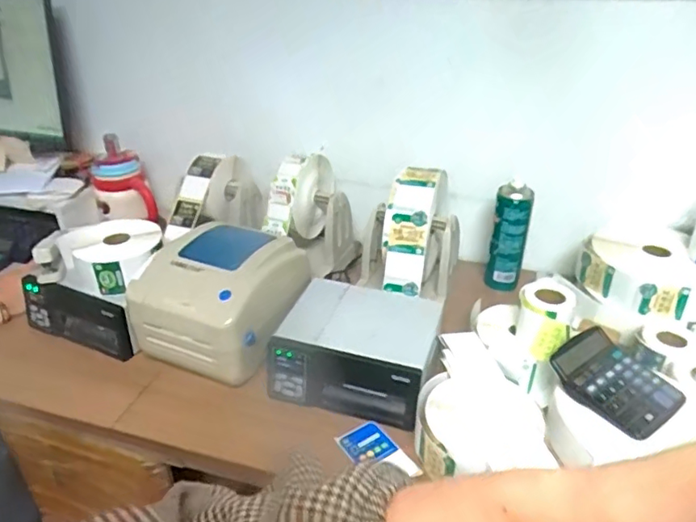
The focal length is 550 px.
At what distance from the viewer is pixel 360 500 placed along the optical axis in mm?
233

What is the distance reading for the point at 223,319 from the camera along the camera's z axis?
744 millimetres

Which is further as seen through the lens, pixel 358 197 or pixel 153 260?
pixel 358 197

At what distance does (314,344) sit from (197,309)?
174 millimetres

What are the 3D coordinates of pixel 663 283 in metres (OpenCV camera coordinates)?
(0.501, 0.035, 0.881)

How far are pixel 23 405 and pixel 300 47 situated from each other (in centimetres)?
73.6

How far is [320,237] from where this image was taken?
43.92 inches

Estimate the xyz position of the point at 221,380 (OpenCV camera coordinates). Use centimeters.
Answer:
(-18.5, 17.5, 81.1)

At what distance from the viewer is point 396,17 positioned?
1.064 meters

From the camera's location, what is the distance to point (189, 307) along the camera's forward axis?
2.596 feet

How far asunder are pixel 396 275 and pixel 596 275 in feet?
1.152

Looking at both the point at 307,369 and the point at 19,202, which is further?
the point at 19,202

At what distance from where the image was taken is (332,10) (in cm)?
99.4

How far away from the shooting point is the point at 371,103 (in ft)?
4.119

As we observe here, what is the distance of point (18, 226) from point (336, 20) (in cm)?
84.9

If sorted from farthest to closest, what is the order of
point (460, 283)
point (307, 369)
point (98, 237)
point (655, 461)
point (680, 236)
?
point (460, 283) → point (680, 236) → point (98, 237) → point (307, 369) → point (655, 461)

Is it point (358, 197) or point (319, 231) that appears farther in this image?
point (358, 197)

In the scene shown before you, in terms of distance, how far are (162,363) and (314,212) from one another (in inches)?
15.76

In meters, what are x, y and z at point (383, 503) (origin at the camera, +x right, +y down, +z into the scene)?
(0.015, 0.102, 0.234)

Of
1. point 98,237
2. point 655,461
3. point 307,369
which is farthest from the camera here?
point 98,237

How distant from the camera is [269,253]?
85.0 centimetres

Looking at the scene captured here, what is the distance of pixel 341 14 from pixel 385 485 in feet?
3.289

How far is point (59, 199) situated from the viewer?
1.193 m
